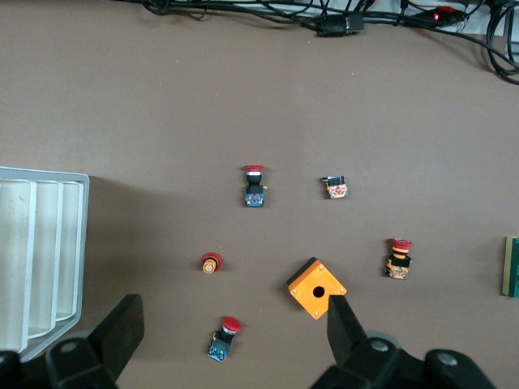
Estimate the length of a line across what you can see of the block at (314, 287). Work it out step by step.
True size ≈ 7.8 cm
Opposite edges: (299, 303), (330, 273)
Size in pixels = √((330 - 299)² + (303 - 273)²) = 43 px
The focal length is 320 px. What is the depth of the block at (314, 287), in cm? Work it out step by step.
Depth = focal length × true size / size in pixels = 320 × 7.8 / 43 = 58.0 cm
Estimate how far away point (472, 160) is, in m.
0.633
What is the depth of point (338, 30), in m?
0.596
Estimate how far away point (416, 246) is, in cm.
63.3
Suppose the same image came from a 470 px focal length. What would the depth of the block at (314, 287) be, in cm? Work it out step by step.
Depth = focal length × true size / size in pixels = 470 × 7.8 / 43 = 85.3 cm
